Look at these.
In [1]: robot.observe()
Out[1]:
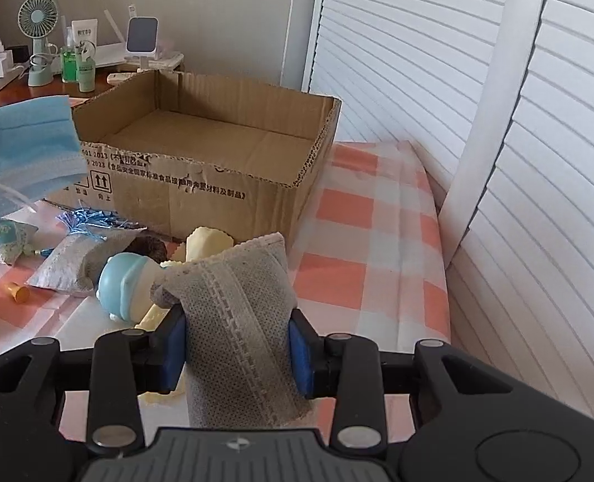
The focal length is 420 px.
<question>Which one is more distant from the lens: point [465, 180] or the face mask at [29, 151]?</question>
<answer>point [465, 180]</answer>
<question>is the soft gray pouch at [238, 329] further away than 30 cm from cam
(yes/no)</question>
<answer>no</answer>
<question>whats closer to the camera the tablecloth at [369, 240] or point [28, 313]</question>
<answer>point [28, 313]</answer>
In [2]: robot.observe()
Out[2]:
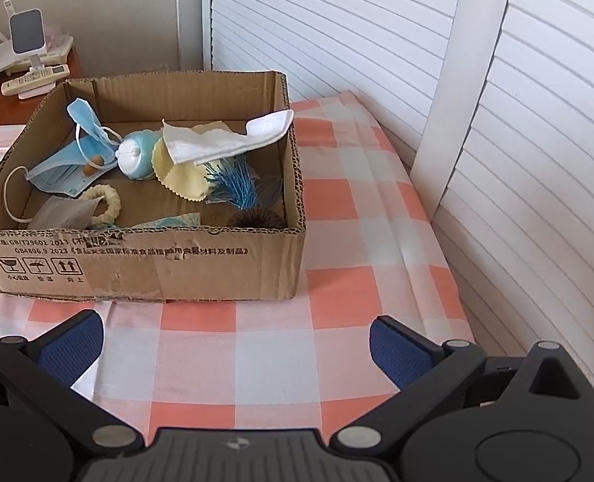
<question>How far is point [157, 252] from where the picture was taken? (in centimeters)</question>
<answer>25.1 cm</answer>
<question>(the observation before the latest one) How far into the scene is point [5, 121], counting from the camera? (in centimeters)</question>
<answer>17.7 cm</answer>
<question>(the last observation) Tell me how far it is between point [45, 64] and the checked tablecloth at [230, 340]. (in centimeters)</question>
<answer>70.2 cm</answer>
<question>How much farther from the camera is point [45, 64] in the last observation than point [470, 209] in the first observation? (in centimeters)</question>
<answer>24.3 cm</answer>
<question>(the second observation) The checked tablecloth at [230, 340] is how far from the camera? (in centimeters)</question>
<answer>28.4 cm</answer>
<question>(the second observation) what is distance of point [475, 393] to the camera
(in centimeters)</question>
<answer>9.1 cm</answer>
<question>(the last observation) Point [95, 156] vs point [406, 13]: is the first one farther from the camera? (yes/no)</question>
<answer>no</answer>
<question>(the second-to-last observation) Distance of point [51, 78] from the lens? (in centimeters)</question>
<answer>76.3 cm</answer>
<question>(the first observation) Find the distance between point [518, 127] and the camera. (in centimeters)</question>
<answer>33.1 cm</answer>
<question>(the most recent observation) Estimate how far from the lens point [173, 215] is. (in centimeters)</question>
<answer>33.4 cm</answer>
